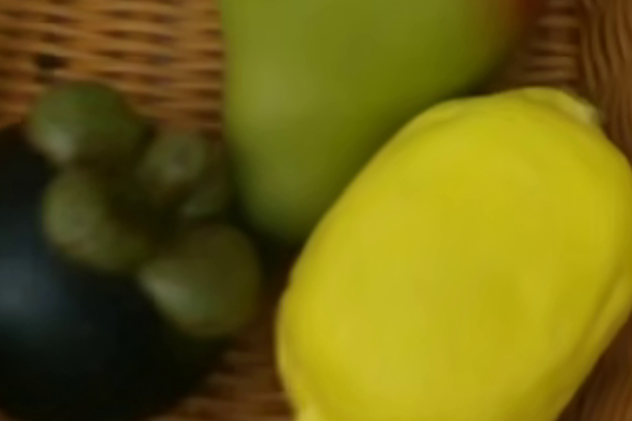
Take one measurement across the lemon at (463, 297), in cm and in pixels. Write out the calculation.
Real size ≈ 5.8 cm
Opposite edges: (333, 207), (583, 380)
Size in the image = √((583 - 333)² + (380 - 207)²) = 304 px
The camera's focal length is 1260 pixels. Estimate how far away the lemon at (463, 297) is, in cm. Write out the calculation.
Depth = focal length · real size / size in the image = 1260 · 5.8 / 304 = 24.0 cm
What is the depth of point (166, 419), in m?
0.29
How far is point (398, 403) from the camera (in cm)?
22.8
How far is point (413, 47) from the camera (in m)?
0.25
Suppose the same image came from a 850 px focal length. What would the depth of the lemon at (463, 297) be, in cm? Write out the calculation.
Depth = focal length · real size / size in the image = 850 · 5.8 / 304 = 16.2 cm
